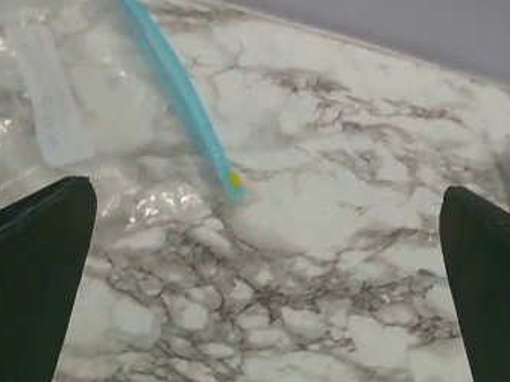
The lateral shift required before the jaws line up with the light-blue zipper is 107 mm left.
The approach depth from the fingertips to the light-blue zipper is about 325 mm.
